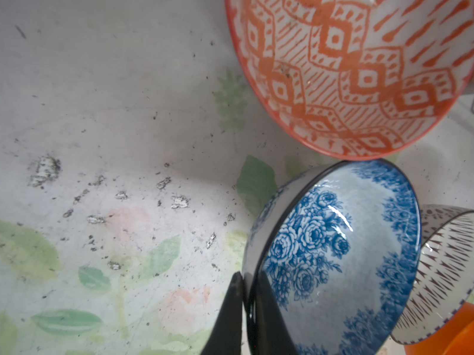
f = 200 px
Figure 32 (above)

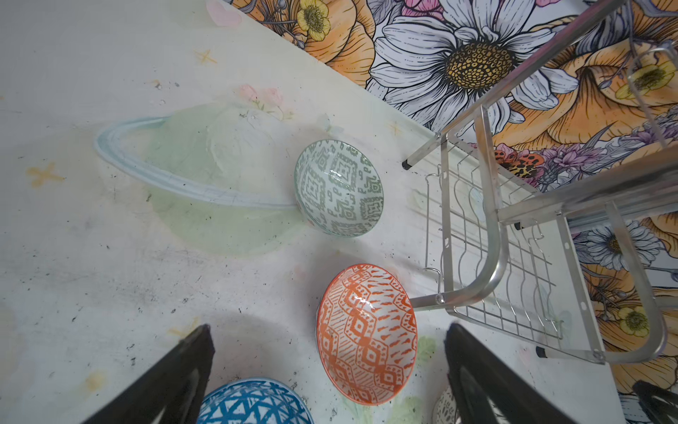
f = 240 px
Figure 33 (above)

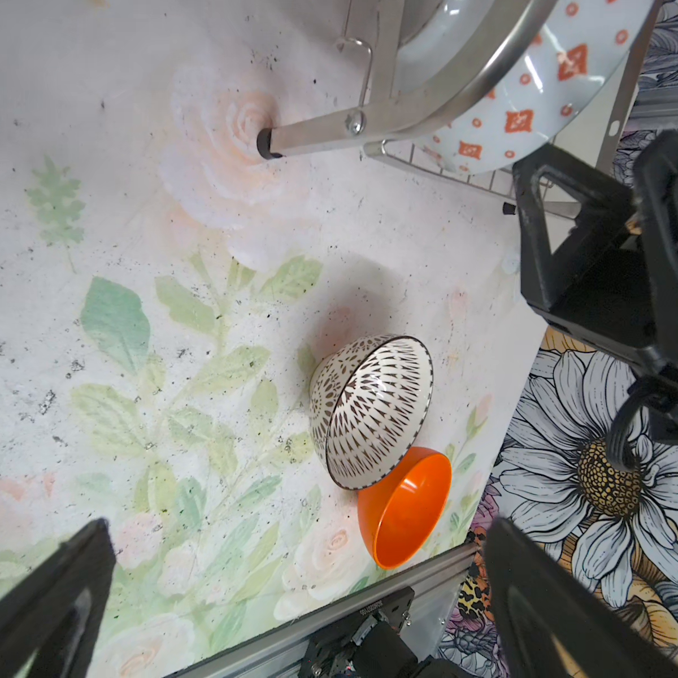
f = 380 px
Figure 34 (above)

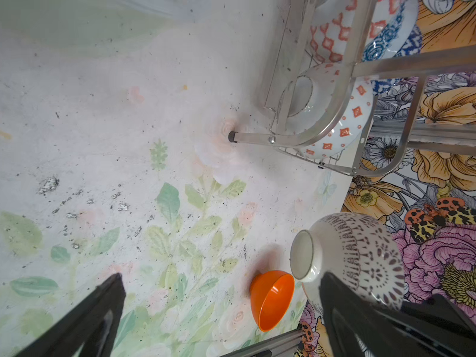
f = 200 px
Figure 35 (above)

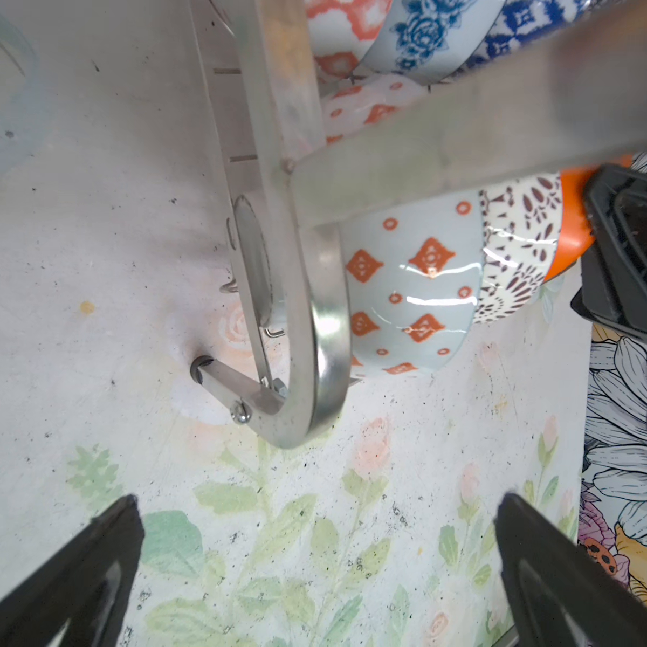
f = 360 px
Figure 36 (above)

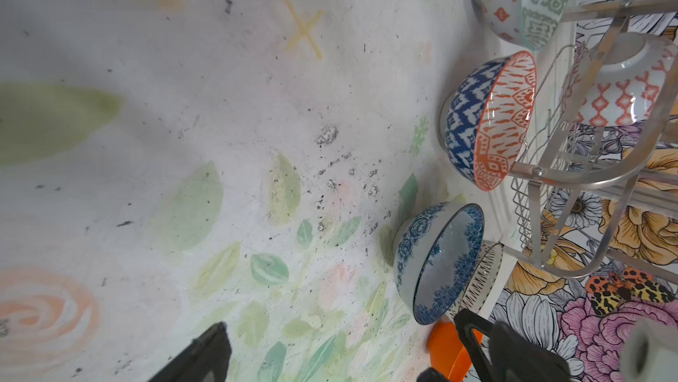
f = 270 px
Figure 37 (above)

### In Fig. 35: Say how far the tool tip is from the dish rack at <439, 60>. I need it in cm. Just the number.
20.1

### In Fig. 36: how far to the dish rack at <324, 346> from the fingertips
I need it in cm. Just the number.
4.4

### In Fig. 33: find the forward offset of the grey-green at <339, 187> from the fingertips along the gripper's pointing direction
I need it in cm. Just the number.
24.6

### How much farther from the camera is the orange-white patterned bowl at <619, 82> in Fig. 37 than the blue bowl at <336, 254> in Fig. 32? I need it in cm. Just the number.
14.6

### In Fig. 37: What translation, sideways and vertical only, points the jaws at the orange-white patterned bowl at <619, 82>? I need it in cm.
right by 29.0, then up by 5.3

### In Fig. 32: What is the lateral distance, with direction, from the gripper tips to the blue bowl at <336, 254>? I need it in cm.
right by 6.6

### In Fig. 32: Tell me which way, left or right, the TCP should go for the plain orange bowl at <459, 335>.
right

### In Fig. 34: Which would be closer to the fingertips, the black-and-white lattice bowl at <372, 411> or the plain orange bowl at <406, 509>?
black-and-white lattice bowl

